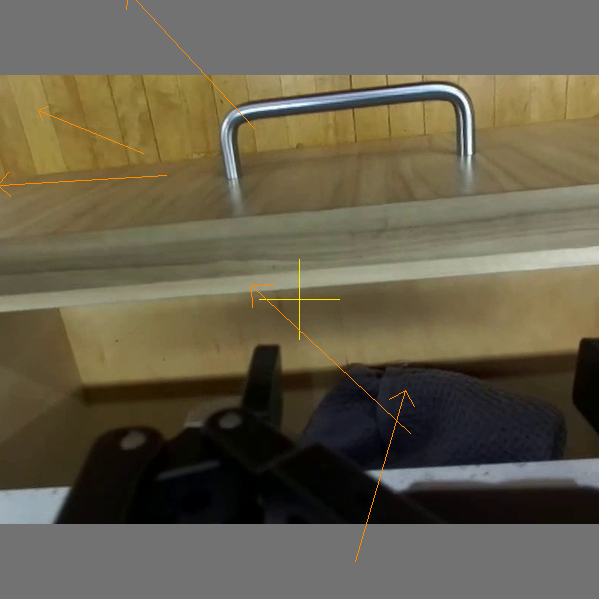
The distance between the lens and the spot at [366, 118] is 91.7 cm.
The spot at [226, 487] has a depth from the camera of 11.6 cm.
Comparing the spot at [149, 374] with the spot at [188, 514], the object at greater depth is the spot at [149, 374].
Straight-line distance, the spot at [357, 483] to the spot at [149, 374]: 26.7 cm.
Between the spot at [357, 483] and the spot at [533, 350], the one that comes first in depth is the spot at [357, 483].
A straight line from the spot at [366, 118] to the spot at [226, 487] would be 87.9 cm long.
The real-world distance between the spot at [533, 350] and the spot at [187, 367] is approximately 20.2 cm.
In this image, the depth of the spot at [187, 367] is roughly 33.4 cm.
